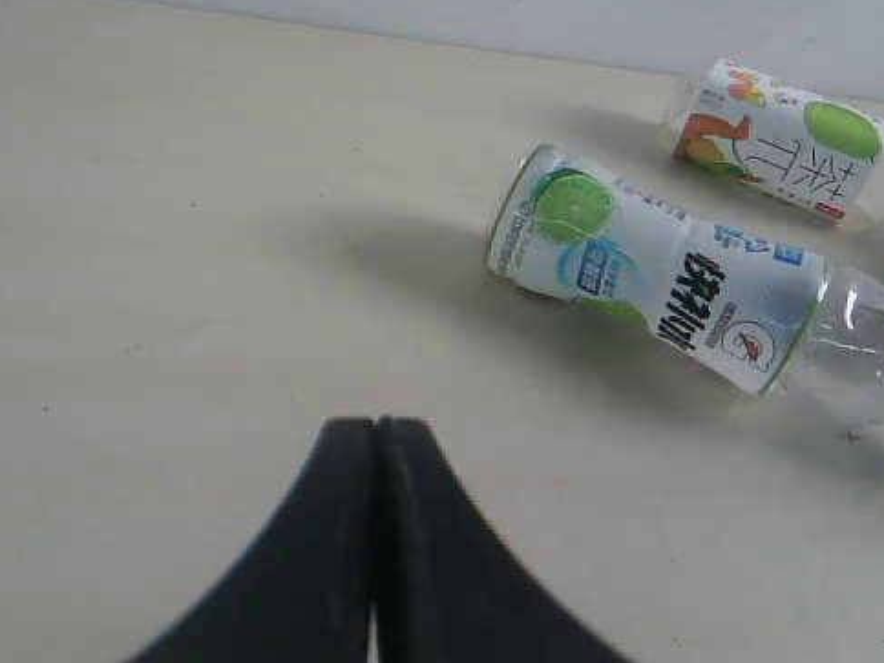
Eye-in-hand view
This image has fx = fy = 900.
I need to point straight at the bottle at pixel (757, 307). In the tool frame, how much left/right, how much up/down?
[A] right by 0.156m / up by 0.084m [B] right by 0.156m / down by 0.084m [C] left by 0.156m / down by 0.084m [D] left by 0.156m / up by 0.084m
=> B
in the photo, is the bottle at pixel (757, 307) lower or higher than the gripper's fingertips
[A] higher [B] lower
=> A
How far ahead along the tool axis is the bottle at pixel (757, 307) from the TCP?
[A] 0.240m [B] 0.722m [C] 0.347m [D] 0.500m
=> A
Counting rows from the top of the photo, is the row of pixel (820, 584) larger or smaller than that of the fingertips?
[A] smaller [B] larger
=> B
